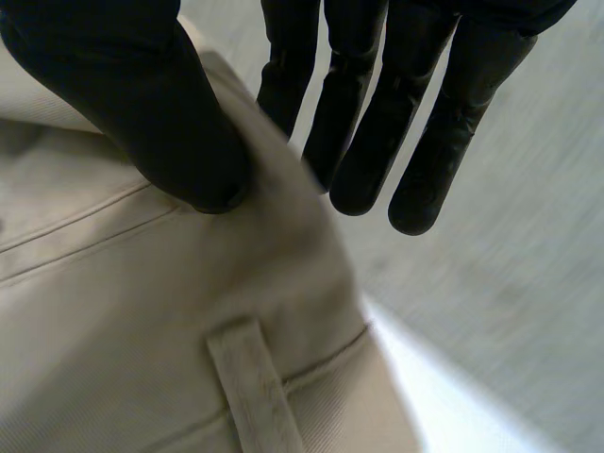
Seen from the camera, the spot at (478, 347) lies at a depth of 59.9 cm.
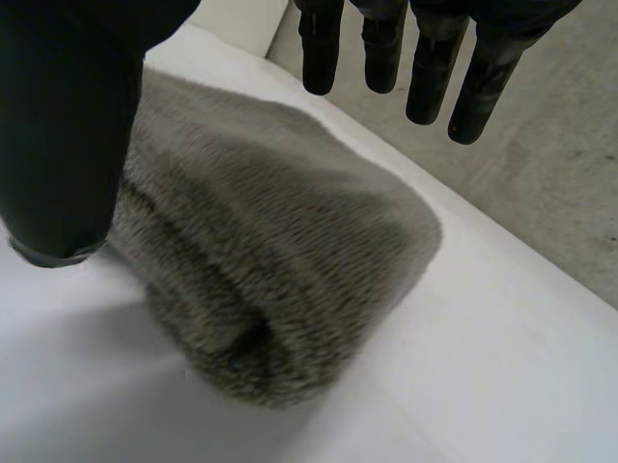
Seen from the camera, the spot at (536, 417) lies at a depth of 22.1 cm.
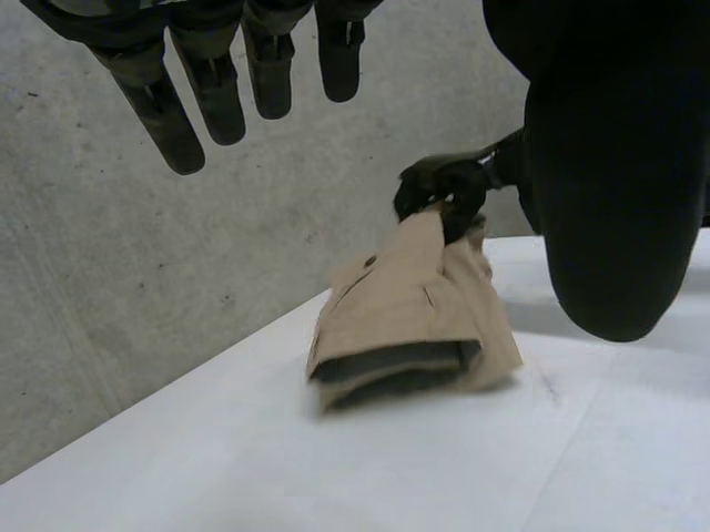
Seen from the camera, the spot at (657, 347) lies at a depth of 39.5 cm.
